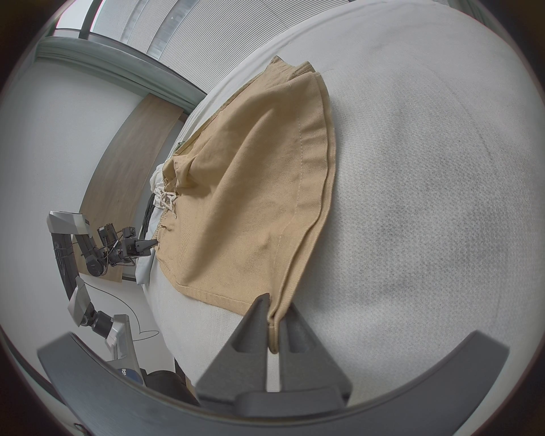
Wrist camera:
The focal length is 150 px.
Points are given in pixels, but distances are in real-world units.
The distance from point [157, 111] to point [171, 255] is 138 centimetres.
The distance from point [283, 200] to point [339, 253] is 5 centimetres.
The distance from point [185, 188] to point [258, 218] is 20 centimetres.
